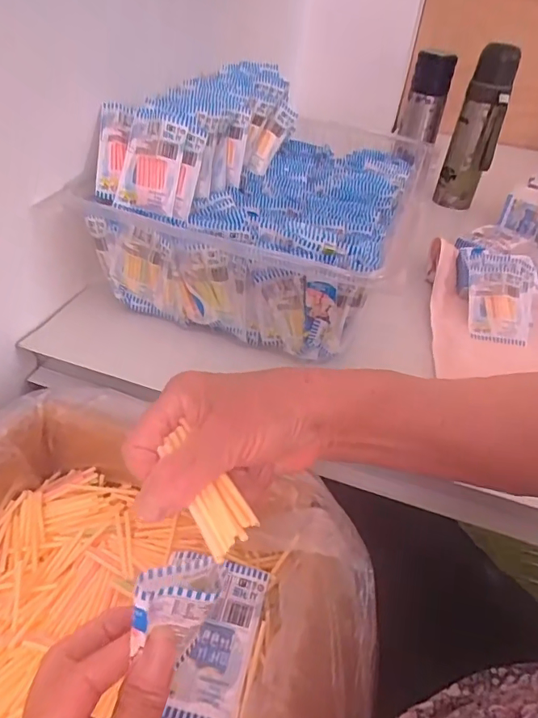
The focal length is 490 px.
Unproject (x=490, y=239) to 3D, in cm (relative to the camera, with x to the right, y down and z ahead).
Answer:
(33.5, -18.0, 74.6)

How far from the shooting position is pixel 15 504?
420 mm

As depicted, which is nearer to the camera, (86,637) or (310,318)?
(86,637)

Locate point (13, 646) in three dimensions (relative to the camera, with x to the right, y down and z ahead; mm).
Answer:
(-175, 197, 338)

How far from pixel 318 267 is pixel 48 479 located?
310 millimetres

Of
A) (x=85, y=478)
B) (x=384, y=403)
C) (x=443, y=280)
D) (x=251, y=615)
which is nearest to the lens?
(x=384, y=403)

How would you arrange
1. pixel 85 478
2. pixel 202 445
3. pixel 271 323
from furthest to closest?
pixel 271 323 > pixel 85 478 > pixel 202 445

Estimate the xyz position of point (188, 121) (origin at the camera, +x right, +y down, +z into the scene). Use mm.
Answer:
(-86, -253, 527)

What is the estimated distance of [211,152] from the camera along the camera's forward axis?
546mm

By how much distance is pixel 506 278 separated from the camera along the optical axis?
2.001ft

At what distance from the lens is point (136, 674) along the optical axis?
22.9cm

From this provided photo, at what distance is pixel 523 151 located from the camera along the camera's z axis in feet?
4.180

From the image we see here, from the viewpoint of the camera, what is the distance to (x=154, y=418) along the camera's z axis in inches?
10.08

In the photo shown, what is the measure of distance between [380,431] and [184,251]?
0.282 meters

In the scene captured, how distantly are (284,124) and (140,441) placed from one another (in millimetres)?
524

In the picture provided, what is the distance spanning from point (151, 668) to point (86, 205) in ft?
1.308

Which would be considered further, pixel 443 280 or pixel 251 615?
pixel 443 280

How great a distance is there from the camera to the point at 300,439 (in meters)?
0.254

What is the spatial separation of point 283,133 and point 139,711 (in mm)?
612

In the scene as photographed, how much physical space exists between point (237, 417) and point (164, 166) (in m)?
0.354

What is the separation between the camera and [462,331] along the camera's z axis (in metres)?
0.580

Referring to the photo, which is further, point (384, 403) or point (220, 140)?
point (220, 140)

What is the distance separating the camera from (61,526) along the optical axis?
16.29 inches
